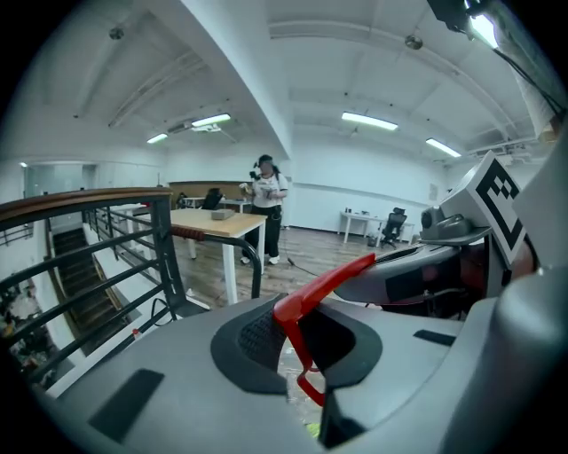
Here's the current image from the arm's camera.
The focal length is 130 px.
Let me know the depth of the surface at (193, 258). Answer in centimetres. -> Around 180.0 centimetres.
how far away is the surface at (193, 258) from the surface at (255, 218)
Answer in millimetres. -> Around 1322 millimetres.
